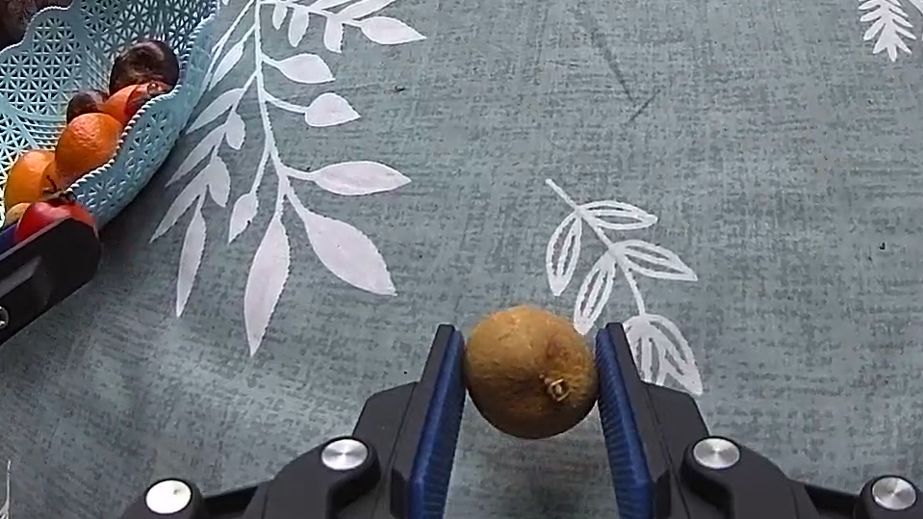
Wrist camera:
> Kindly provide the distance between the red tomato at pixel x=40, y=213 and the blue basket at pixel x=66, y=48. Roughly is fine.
252 millimeters
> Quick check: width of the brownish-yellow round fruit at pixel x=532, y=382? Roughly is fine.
25 millimeters
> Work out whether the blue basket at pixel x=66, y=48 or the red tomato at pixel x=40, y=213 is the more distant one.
the blue basket
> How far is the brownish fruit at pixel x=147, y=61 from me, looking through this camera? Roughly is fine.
256 millimeters
